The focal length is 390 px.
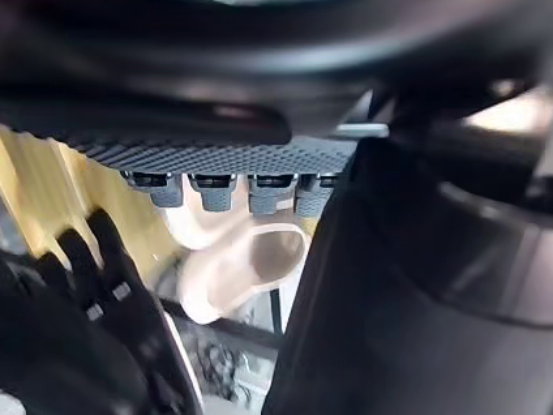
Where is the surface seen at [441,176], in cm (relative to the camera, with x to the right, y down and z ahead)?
(2.0, -0.3, 4.9)

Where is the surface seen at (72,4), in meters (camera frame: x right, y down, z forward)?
(-0.022, -0.022, 0.043)

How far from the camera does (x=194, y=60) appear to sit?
4.7cm

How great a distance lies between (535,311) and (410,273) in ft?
0.06

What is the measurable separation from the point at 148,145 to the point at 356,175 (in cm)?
3.5

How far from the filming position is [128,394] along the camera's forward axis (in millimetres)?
139

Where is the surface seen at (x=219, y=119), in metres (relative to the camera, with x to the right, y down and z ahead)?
(-0.008, -0.012, 0.054)

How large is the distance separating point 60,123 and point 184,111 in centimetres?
1.9

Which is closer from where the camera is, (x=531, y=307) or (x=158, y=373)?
(x=531, y=307)

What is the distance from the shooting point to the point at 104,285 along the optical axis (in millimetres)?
213

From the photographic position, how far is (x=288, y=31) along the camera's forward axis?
0.04 meters

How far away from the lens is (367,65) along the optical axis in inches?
1.85

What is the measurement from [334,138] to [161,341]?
15.4 cm

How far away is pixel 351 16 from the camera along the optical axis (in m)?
0.04

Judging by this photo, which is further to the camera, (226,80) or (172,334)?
(172,334)

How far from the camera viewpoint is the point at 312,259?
0.207 feet

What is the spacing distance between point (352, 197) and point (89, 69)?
38 mm

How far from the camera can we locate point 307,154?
0.07 m

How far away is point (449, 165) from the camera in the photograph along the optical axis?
1.95 inches

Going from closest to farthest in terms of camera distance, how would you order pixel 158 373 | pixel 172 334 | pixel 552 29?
pixel 552 29
pixel 158 373
pixel 172 334

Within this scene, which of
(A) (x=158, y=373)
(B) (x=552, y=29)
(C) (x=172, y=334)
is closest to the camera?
(B) (x=552, y=29)

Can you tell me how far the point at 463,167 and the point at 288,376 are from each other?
0.123 ft
